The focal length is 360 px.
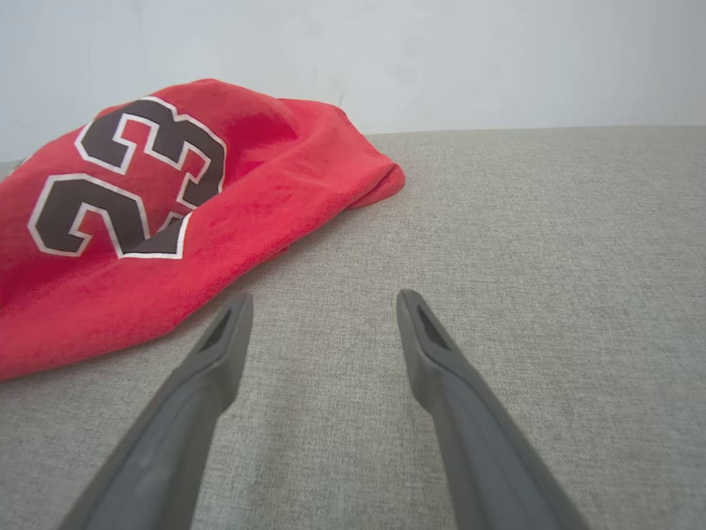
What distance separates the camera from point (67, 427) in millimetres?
140

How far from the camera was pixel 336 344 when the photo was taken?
6.22 inches

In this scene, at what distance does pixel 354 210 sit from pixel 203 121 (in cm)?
10.2

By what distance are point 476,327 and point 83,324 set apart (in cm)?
17.6

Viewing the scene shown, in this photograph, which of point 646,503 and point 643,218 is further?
point 643,218

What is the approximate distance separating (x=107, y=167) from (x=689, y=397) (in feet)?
0.854

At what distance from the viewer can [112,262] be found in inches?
6.66

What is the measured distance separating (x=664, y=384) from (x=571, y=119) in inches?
18.39

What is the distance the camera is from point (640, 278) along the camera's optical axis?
0.576 feet

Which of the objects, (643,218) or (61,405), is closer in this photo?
(61,405)

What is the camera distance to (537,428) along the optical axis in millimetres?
126

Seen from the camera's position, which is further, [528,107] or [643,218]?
[528,107]

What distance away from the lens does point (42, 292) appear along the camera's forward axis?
6.23 inches

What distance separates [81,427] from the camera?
0.139m

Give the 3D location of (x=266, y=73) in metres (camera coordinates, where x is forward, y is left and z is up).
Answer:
(0.520, 0.121, 0.270)

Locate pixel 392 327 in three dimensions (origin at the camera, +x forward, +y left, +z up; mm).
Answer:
(163, -18, -29)

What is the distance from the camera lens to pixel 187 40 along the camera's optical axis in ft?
1.665

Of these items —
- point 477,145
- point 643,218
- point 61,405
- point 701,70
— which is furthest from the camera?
point 701,70

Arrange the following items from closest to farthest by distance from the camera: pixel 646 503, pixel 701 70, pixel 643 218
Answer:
pixel 646 503, pixel 643 218, pixel 701 70

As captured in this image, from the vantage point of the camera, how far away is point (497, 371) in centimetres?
14.3

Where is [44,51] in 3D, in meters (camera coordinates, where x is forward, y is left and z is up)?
(0.536, 0.475, 0.330)

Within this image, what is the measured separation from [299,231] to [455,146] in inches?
7.68

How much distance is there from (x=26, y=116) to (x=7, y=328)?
0.675m
